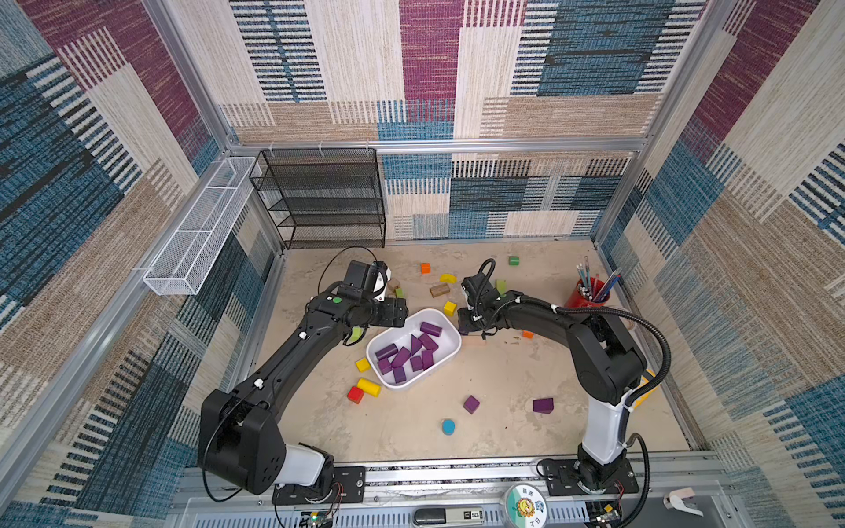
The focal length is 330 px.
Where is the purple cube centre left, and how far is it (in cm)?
(384, 366), 90.5 cm
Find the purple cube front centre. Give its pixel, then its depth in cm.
(471, 403), 84.6 cm
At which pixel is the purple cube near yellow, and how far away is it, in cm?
(416, 362), 91.7 cm
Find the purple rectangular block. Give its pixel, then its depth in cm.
(403, 355), 93.5 cm
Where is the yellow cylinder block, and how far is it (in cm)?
(372, 389), 87.2 cm
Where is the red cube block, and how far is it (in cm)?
(355, 394), 86.9 cm
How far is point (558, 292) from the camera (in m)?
1.114
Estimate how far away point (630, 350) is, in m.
0.532
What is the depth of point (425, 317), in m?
0.959
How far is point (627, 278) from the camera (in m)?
1.112
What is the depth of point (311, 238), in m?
1.247
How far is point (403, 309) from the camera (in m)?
0.757
